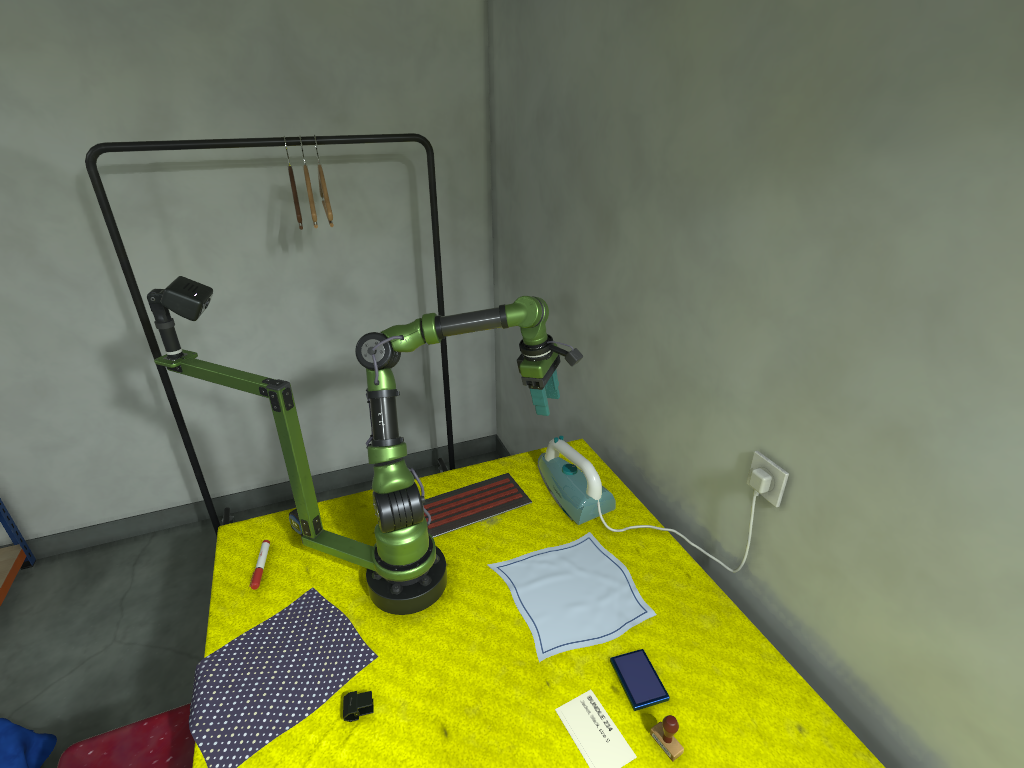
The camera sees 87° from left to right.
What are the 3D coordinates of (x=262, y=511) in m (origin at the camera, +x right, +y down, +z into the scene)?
(-1.128, 0.576, 2.443)

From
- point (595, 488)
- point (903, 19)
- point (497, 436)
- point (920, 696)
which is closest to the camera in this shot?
point (903, 19)

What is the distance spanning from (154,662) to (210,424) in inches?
34.43

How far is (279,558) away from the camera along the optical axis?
1.25 meters

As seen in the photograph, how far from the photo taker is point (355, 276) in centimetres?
218.3

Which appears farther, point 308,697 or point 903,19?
point 308,697

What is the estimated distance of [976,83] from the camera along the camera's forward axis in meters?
0.65

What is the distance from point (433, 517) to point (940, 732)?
102.4cm

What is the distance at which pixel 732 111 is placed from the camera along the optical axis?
1.00 m

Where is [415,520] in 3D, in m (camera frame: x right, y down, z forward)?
(-0.190, 0.268, 1.061)

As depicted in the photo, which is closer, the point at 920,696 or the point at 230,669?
the point at 920,696

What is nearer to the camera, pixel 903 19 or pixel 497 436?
pixel 903 19

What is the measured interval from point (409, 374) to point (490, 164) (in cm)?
96.9

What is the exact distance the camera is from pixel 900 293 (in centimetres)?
77.9

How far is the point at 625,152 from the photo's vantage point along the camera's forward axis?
133.1 cm

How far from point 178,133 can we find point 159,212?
0.886ft

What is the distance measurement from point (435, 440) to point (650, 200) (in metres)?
1.73

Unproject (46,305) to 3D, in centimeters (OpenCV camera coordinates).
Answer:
(-158.4, -26.7, 183.8)

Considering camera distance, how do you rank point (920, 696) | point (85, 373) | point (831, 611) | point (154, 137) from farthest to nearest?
point (85, 373) > point (154, 137) > point (831, 611) > point (920, 696)

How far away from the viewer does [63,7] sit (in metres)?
1.54

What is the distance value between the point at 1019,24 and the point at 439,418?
2.30m

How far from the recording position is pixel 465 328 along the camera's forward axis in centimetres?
104.8

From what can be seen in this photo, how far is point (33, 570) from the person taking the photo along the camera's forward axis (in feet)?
7.04
